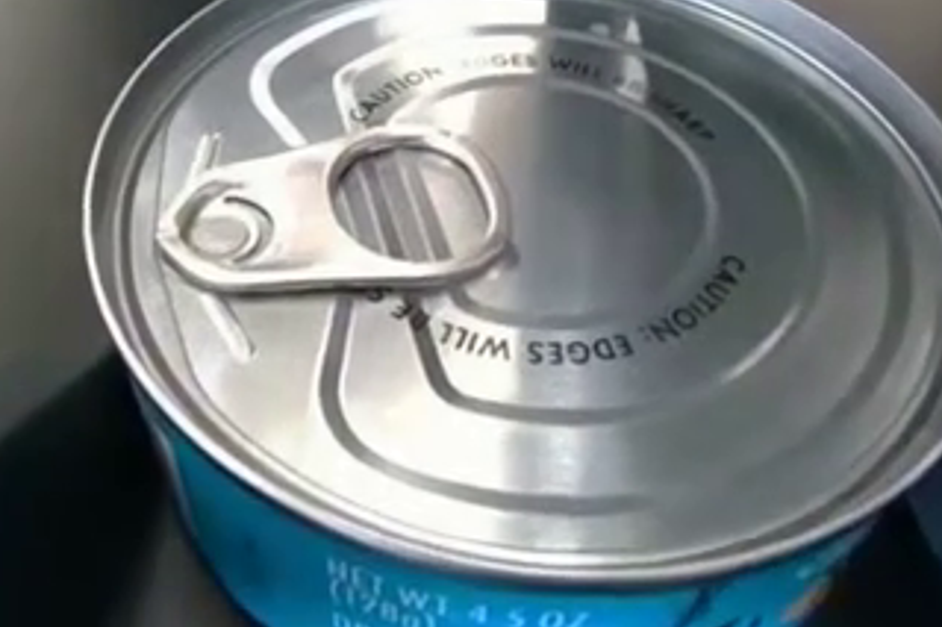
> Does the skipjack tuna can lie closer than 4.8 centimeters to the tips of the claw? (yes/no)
Yes.
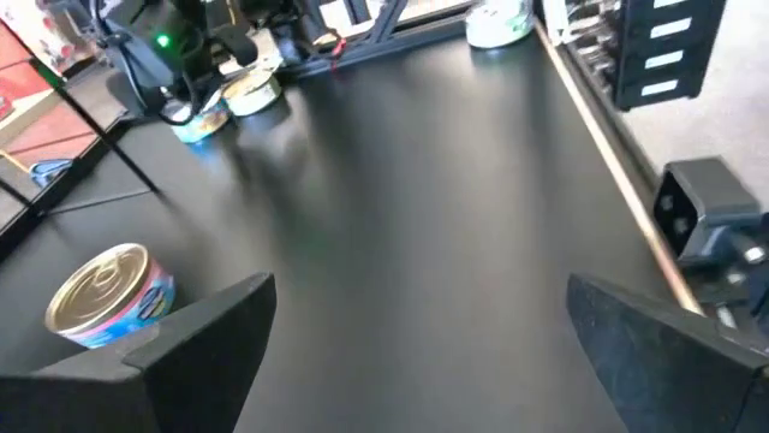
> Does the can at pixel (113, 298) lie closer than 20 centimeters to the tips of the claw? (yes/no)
No.
